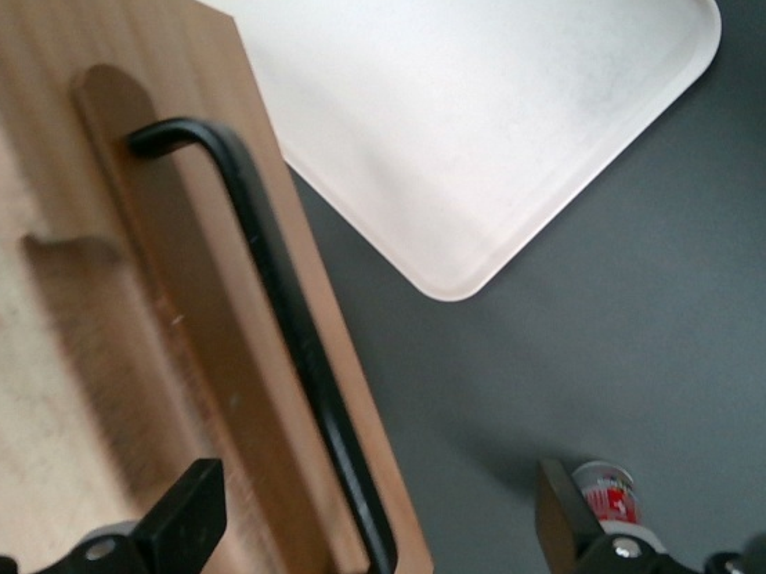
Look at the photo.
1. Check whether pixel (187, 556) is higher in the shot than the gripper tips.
no
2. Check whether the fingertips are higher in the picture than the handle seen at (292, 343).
no
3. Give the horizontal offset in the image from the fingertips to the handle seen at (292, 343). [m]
0.024 m left
